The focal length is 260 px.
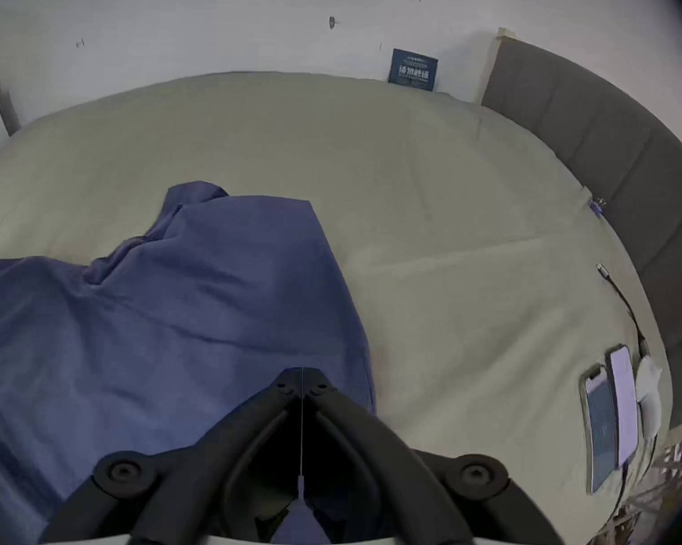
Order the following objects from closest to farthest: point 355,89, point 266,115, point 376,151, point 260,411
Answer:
point 260,411
point 376,151
point 266,115
point 355,89

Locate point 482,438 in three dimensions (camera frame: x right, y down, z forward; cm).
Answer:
(10.7, 12.1, 14.4)

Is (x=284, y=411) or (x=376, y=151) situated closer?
(x=284, y=411)

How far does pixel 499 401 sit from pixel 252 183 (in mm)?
304

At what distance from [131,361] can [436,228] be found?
0.953 ft

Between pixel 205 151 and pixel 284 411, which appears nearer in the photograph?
pixel 284 411

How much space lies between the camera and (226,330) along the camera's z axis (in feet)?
0.532

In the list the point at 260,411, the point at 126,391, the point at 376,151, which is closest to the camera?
the point at 260,411

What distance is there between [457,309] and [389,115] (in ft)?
1.295

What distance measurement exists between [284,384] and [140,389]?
0.121 m

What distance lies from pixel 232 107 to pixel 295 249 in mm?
373

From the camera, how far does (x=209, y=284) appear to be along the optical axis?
0.579 feet

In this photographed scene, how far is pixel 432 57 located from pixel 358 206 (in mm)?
869

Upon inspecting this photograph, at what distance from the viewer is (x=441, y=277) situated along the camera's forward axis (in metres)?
0.214

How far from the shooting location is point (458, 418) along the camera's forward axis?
151 millimetres

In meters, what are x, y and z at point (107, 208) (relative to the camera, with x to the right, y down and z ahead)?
(-0.255, -0.068, 0.194)

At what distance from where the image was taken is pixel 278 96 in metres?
0.434

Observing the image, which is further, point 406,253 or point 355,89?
point 355,89

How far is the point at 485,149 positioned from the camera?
1.320 ft

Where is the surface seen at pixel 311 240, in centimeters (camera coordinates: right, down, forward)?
(-2.3, -2.6, 20.0)

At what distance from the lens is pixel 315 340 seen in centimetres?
16.8

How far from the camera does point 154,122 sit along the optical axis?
324 millimetres

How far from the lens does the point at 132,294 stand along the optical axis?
15.6cm
